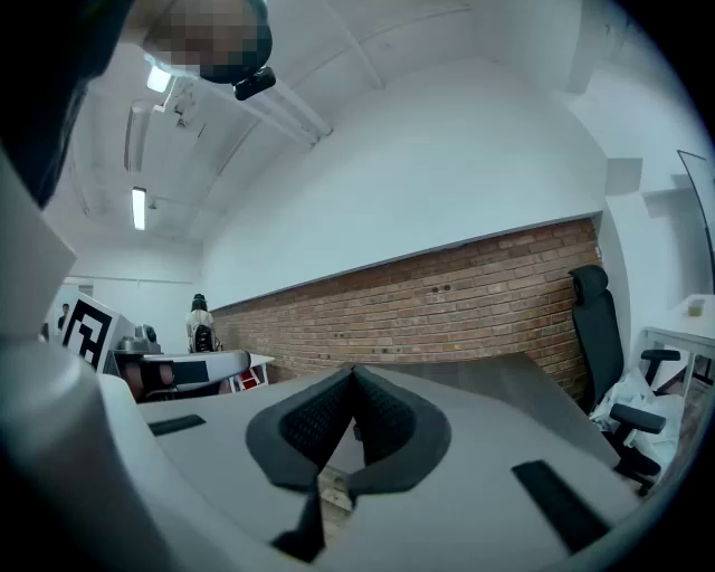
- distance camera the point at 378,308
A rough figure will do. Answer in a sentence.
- The distance between the camera and the point at 378,308 comes out to 44 in.
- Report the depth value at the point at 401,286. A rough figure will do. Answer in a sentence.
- The camera is separated from the point at 401,286 by 42 in.
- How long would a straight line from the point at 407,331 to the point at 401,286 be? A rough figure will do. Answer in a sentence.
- The distance separating the point at 407,331 and the point at 401,286 is roughly 11 in.
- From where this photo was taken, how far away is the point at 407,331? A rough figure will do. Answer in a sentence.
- Seen from the camera, the point at 407,331 lies at a depth of 40 in.
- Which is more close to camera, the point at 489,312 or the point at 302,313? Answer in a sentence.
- Out of the point at 489,312 and the point at 302,313, closest to the camera is the point at 489,312.
